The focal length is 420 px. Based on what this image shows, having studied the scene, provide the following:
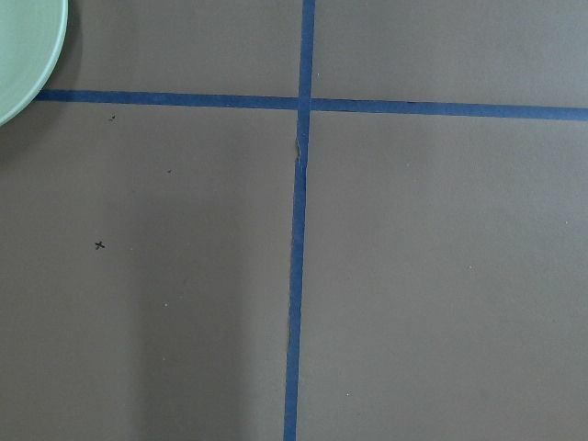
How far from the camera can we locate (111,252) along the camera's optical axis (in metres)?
0.36

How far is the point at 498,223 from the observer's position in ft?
1.16

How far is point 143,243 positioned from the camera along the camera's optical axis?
1.169ft

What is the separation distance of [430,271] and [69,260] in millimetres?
303

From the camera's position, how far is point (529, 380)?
355 millimetres

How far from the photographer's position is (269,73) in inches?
13.93

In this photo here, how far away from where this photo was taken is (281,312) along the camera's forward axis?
35.6cm

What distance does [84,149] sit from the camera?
0.35m

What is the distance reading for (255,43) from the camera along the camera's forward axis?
35.4 centimetres

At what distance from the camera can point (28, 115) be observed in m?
0.35

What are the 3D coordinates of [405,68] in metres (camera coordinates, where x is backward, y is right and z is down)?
(-0.353, 0.092, -0.125)

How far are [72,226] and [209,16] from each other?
8.28 inches

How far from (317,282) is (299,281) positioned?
15 millimetres

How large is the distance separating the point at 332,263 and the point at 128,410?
8.35 inches

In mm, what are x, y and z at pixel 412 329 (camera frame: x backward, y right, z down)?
(-355, 99, 92)

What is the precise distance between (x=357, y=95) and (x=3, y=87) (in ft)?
0.95

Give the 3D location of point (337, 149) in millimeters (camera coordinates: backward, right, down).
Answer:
(-354, 35, -58)

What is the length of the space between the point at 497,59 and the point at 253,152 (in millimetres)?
218
